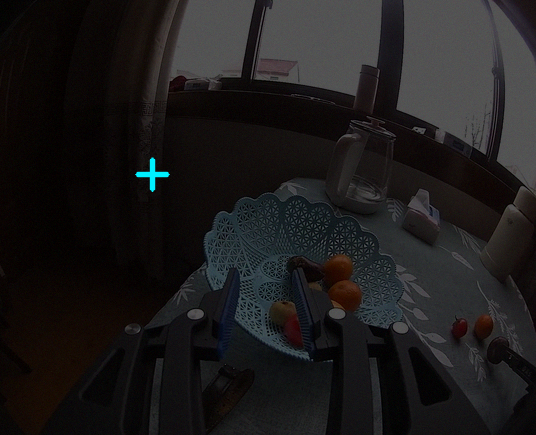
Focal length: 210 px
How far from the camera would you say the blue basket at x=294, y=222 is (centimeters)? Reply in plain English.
I'd say 29 centimetres.
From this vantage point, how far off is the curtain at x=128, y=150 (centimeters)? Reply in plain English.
Roughly 74 centimetres.
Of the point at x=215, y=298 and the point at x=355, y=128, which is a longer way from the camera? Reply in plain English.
The point at x=355, y=128 is deeper.
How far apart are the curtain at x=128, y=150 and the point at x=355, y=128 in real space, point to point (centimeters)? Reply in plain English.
About 87 centimetres apart.
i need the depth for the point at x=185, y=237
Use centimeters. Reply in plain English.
Its depth is about 101 centimetres.
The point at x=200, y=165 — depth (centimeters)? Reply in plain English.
81 centimetres or so.
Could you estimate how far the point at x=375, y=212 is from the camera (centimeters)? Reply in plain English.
46 centimetres.
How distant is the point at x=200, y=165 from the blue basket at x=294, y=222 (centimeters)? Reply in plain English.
Just about 64 centimetres.
